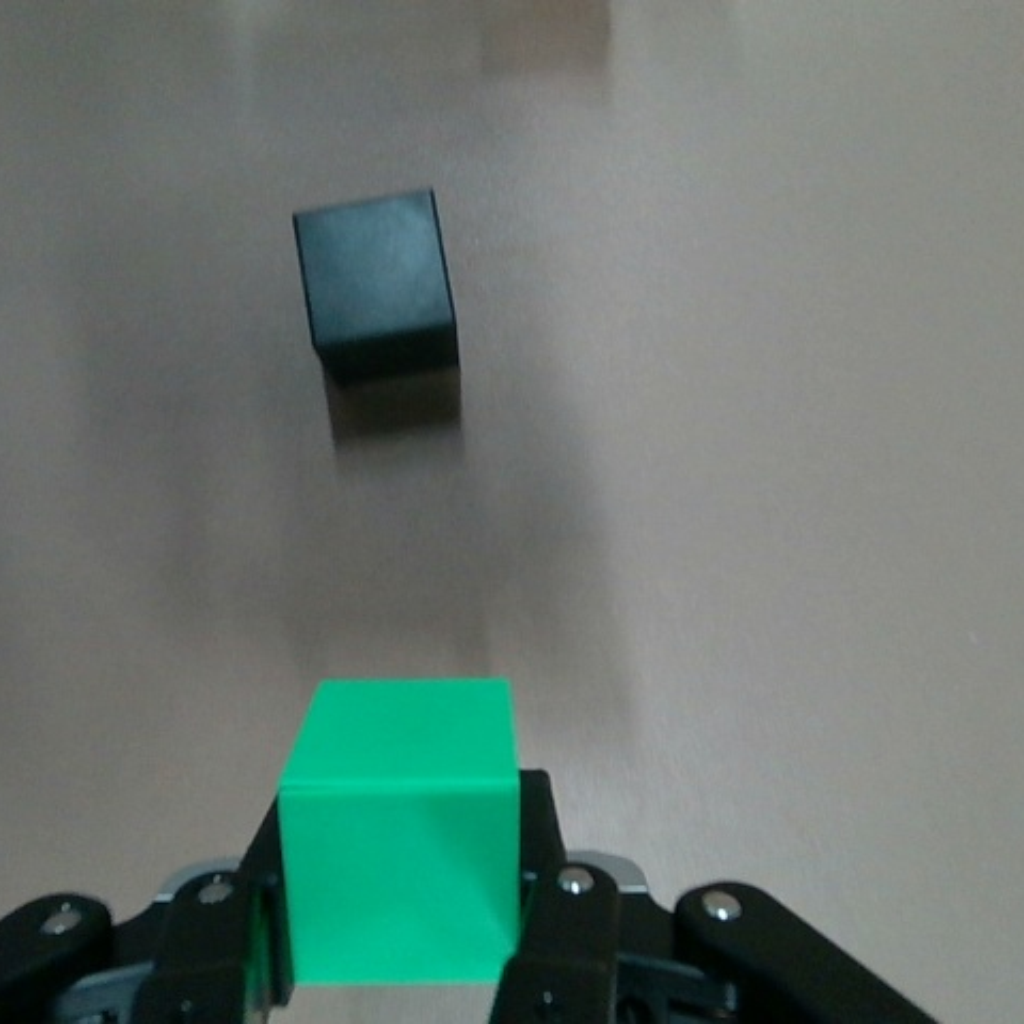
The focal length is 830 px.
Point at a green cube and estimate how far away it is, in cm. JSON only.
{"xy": [402, 794], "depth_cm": 11.8}
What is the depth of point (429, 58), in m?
0.236
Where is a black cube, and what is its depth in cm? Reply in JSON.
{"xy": [372, 261], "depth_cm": 19.1}
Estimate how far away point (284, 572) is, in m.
0.221
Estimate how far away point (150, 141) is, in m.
0.235
